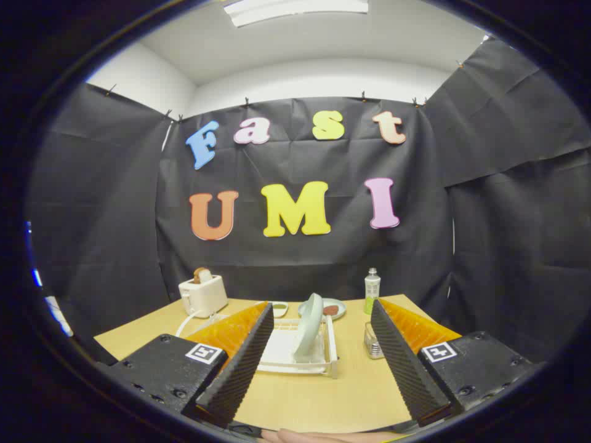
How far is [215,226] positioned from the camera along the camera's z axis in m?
1.062

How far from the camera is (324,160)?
1.064 metres

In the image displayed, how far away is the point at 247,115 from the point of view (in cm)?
114.3

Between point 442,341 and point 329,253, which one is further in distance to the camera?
point 329,253

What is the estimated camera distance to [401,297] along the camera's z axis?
2.451ft

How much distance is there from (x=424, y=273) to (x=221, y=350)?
114.9 centimetres

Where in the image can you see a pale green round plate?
[309, 325]

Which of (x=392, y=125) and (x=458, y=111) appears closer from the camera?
(x=458, y=111)

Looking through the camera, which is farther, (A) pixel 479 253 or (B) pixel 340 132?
(B) pixel 340 132

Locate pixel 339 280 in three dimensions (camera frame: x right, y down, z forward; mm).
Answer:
(223, 352, 974)

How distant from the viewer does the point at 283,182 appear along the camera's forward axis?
1.067 metres

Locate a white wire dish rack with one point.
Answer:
[293, 367]

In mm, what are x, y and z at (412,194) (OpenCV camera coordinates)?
(650, -180, 971)

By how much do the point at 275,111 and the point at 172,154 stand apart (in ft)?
2.614

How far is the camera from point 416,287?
2.956 feet

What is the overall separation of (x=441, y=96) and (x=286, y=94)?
3.518 ft

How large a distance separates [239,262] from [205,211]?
15.14 inches

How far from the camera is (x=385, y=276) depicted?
3.122 feet

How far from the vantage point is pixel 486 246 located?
0.586 m
